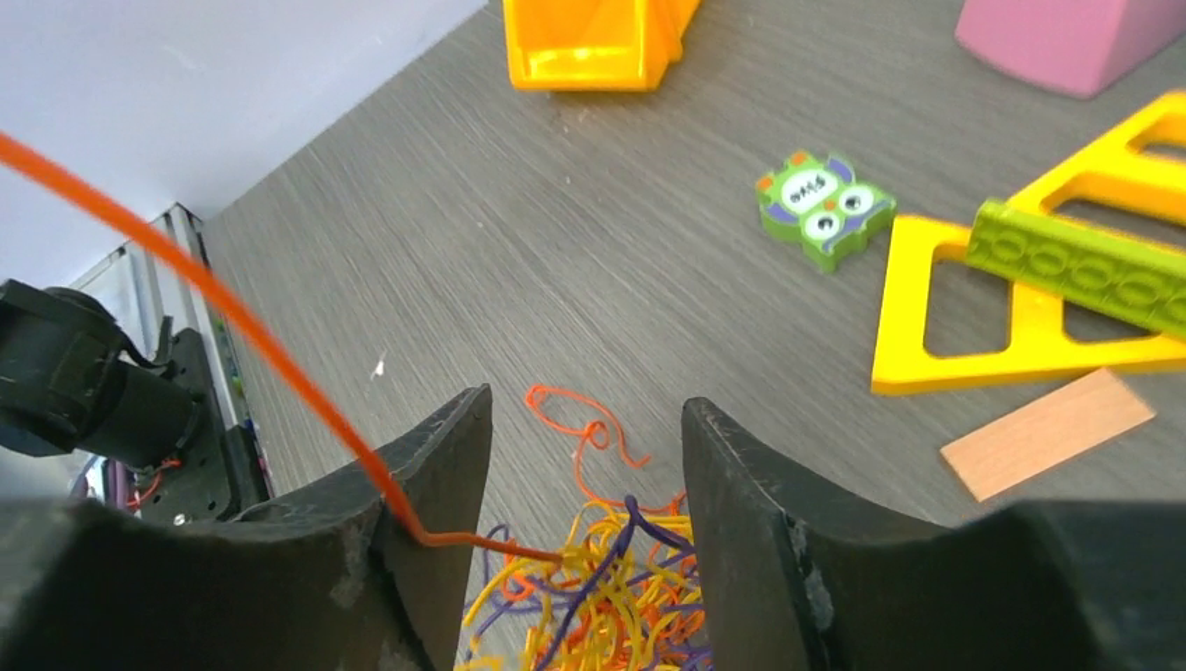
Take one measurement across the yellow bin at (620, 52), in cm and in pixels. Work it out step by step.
True size: about 13.3 cm
Edges: (506, 45), (681, 45)
Apparent size = 681 - 506 = 175 px
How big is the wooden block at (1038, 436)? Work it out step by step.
True size: about 7.5 cm
Edges: (959, 476), (1131, 390)
Apparent size = sqrt((1131 - 959)^2 + (476 - 390)^2) = 192 px
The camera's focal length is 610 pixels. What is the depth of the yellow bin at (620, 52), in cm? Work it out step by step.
Depth = focal length * true size / apparent size = 610 * 13.3 / 175 = 46.4 cm
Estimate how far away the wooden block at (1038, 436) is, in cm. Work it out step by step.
Depth = focal length * true size / apparent size = 610 * 7.5 / 192 = 23.8 cm
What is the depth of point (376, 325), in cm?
43.8
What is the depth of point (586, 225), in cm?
41.3
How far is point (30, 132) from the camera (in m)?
0.54
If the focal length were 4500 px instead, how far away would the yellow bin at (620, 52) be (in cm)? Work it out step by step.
Depth = focal length * true size / apparent size = 4500 * 13.3 / 175 = 342.0 cm
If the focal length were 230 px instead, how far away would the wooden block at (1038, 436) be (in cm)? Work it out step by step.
Depth = focal length * true size / apparent size = 230 * 7.5 / 192 = 9.0 cm
